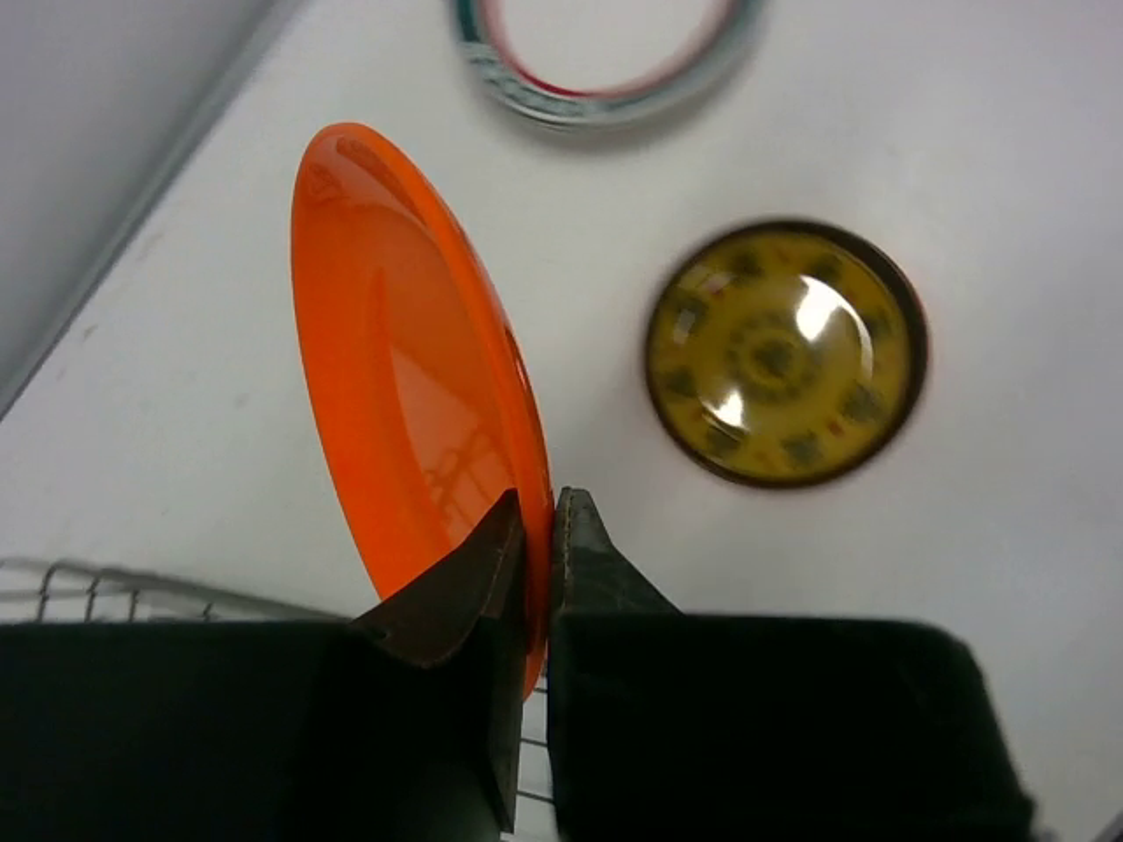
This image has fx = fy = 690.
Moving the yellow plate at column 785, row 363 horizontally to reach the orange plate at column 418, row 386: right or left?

left

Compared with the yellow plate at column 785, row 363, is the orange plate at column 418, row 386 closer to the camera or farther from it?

closer

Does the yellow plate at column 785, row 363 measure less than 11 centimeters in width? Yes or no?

no

